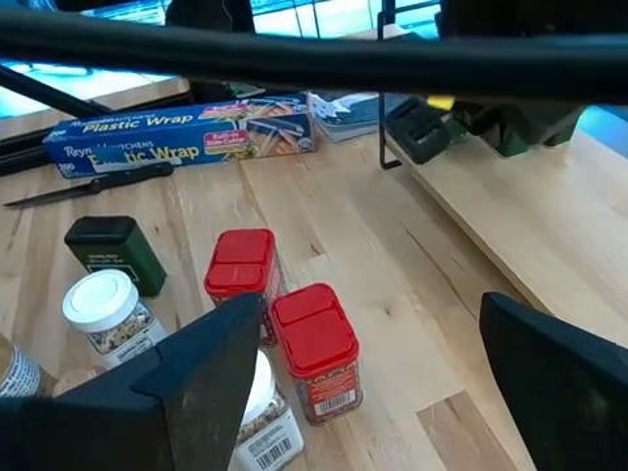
Want the dark green tin near (117, 253) closer to the image centre? Push it from which side, right or left?
a. left
b. right
-> a
If the robot turns its camera a little to the right, does the light shelf board near (599, 249) move toward the middle of the view?
a. yes
b. no
-> a
Dragging the white-lidded jar to the right in the image: toward the centre or away from the centre?
a. away from the centre
b. toward the centre
-> b
